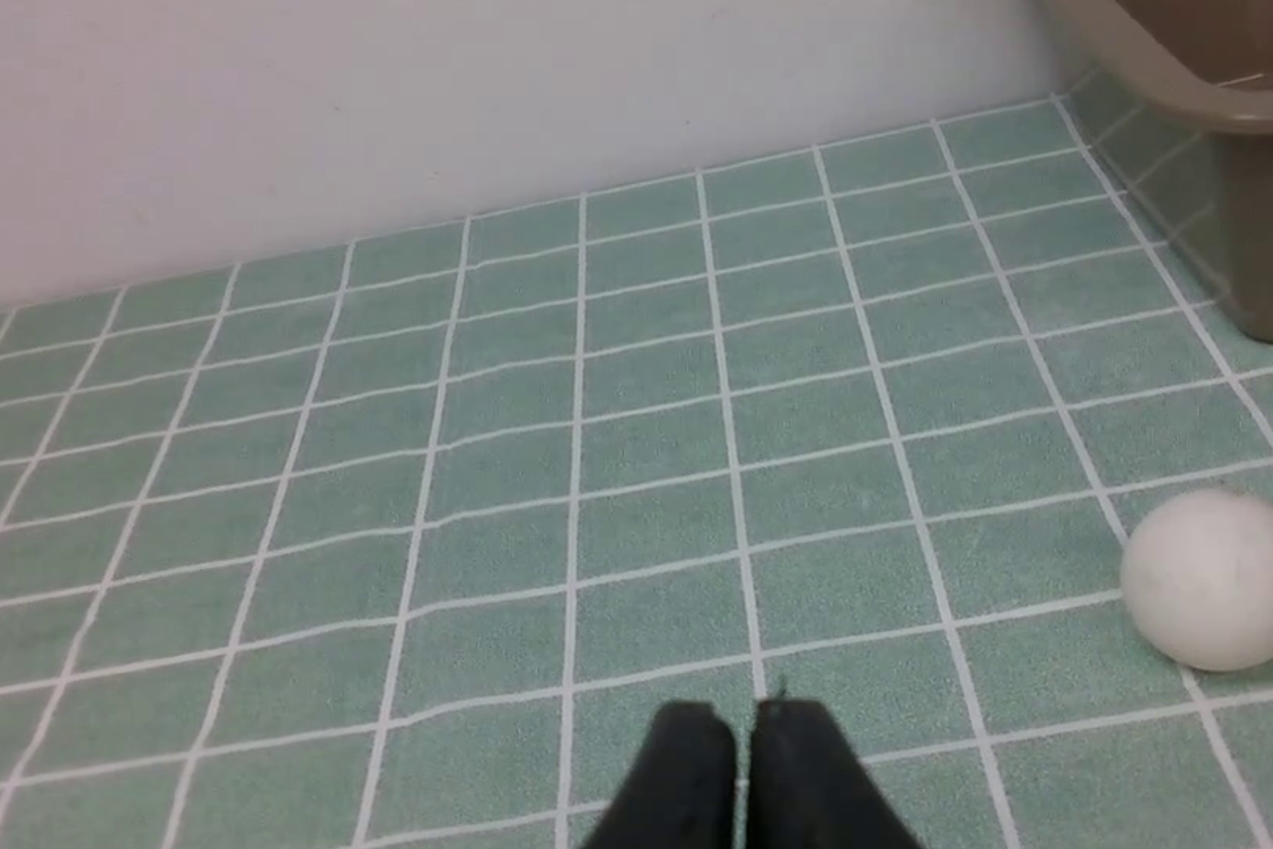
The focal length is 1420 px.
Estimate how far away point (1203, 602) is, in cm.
30.3
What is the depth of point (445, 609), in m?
0.378
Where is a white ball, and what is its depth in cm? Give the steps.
Position in the image: (1215, 557)
Endpoints: (1217, 489), (1217, 670)
Apparent size = 670 - 489 = 181 px
Real size ≈ 3.9 cm
Depth = focal length * real size / apparent size = 1420 * 3.9 / 181 = 30.6 cm
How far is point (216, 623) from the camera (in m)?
0.390
